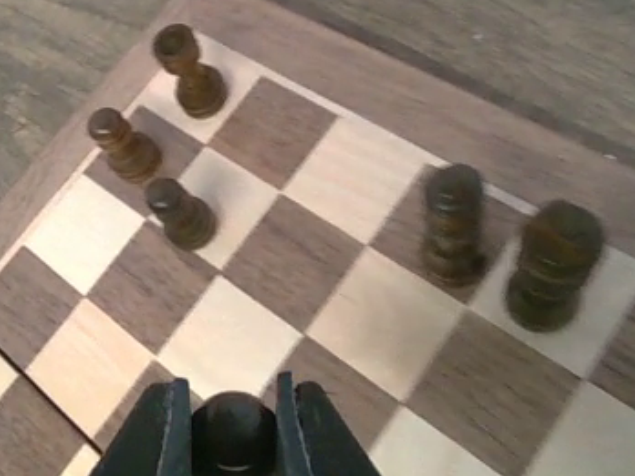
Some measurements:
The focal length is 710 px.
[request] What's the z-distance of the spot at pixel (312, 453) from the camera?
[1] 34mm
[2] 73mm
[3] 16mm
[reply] 2
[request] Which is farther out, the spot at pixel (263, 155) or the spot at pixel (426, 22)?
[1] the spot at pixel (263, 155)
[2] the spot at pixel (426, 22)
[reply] 2
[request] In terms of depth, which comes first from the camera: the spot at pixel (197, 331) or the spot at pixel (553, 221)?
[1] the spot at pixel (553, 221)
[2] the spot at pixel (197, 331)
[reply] 1
